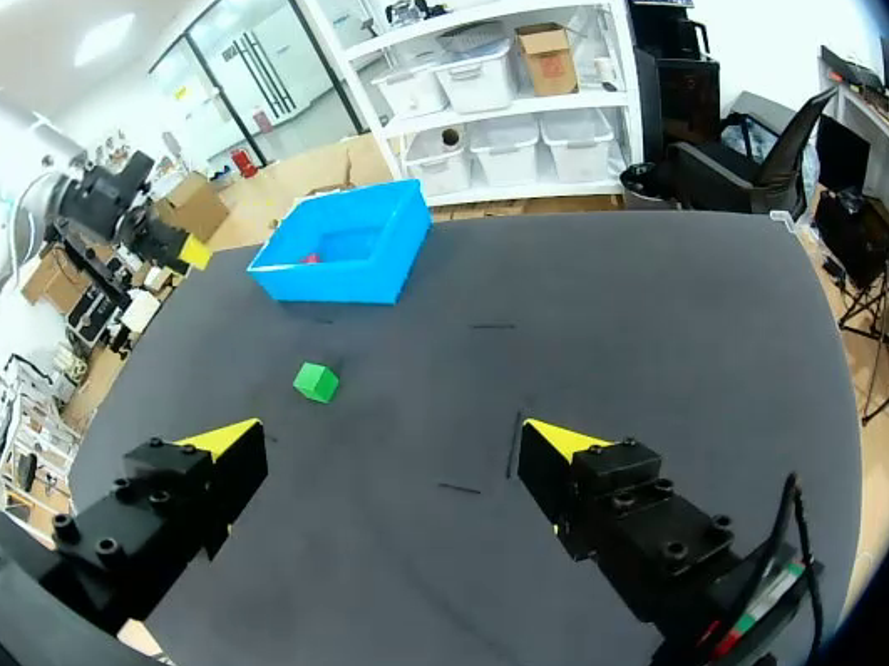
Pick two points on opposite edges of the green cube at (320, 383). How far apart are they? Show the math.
True span ≈ 4.2 cm
Endpoints: (299, 373), (335, 391)
Span in the image = √((335 − 299)² + (391 − 373)²) = 40 px
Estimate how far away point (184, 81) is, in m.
3.084
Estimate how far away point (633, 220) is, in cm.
35.5
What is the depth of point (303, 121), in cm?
342.7
